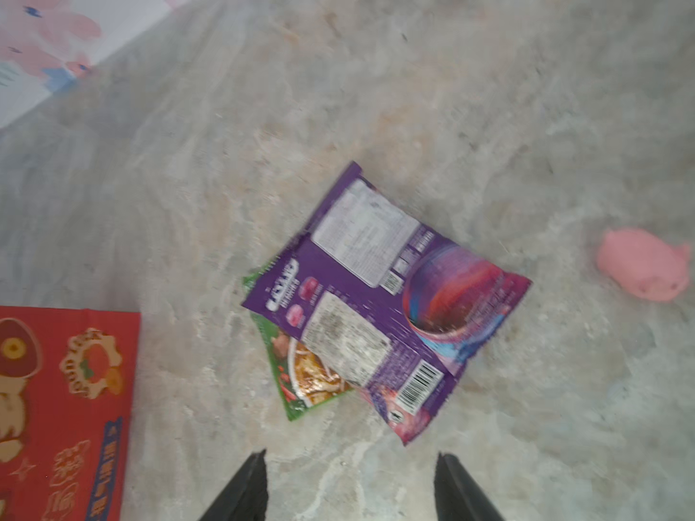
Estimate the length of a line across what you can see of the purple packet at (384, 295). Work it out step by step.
Real size ≈ 14.8 cm
Edge pixels: (302, 230), (466, 361)
Apparent size = √((466 − 302)² + (361 − 230)²) = 210 px
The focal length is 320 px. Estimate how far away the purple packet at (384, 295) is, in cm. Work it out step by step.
Distance = focal length × real size / apparent size = 320 × 14.8 / 210 = 22.6 cm
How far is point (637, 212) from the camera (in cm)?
21.0
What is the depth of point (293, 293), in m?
0.25
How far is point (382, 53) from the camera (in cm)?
28.6
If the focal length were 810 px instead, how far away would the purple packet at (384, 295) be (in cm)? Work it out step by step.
Distance = focal length × real size / apparent size = 810 × 14.8 / 210 = 57.1 cm
